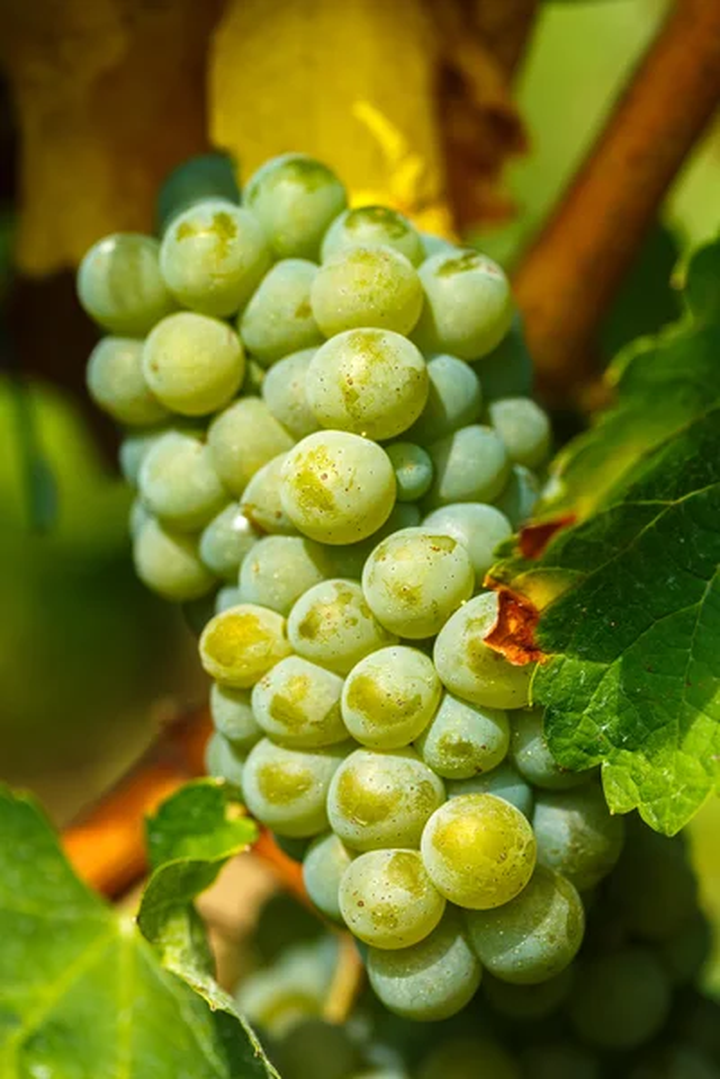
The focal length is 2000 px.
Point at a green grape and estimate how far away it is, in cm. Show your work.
Position in the image: (479, 659)
Edge pixels: (456, 612), (504, 707)
Span in the image = √((504 − 456)² + (707 − 612)²) = 106 px
Real span ≈ 1.4 cm
Depth = focal length × real span ÷ span in the image = 2000 × 1.4 ÷ 106 = 26.4 cm
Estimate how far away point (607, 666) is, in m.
0.268
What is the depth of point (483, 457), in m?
0.282
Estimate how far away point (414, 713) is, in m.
0.262
